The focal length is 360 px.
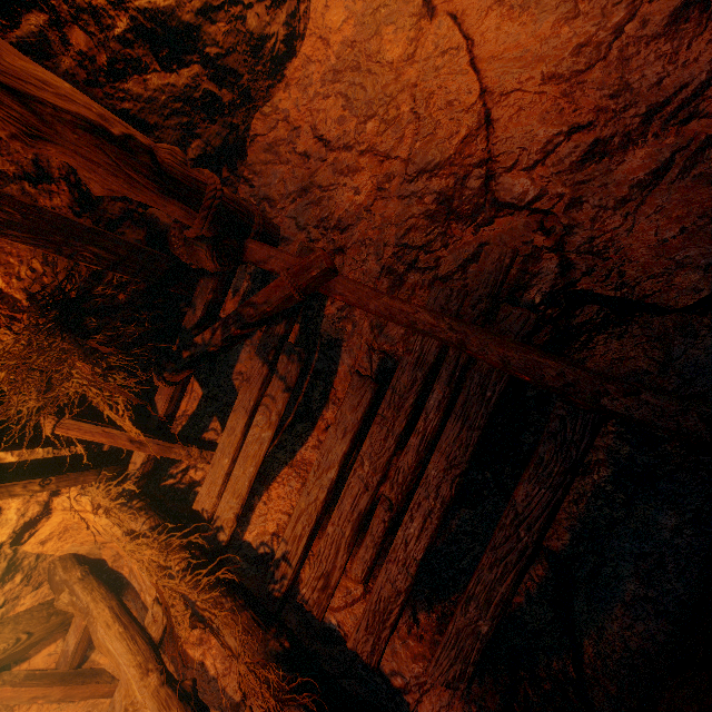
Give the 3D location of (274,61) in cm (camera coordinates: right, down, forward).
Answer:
(-80, -287, 347)

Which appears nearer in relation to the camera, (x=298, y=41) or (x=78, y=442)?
(x=78, y=442)

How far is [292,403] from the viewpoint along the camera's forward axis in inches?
138

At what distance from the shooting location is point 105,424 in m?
3.03

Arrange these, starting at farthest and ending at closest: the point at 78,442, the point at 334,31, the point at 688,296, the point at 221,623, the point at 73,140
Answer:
1. the point at 334,31
2. the point at 78,442
3. the point at 221,623
4. the point at 688,296
5. the point at 73,140

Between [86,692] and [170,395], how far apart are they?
309cm

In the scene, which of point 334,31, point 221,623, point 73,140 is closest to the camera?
point 73,140

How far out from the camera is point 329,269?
2488 mm

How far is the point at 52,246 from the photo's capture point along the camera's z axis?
2.38 m

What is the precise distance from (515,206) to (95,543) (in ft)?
15.8

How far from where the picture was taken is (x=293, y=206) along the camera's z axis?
3.60 m

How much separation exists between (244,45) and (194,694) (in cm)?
571

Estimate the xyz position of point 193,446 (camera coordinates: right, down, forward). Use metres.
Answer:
(-1.52, 0.84, 3.32)

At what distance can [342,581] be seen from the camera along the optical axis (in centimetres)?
268

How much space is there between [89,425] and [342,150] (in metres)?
3.32

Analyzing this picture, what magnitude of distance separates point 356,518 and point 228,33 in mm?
4142

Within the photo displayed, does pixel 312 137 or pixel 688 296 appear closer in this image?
pixel 688 296

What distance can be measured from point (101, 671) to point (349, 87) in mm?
6338

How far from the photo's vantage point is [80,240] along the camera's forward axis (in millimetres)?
2496

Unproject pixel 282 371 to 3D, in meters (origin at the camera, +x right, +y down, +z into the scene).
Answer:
(-0.64, 0.13, 3.06)

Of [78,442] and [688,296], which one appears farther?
[78,442]

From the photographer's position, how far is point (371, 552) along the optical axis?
8.42 ft

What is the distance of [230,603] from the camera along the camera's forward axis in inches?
107
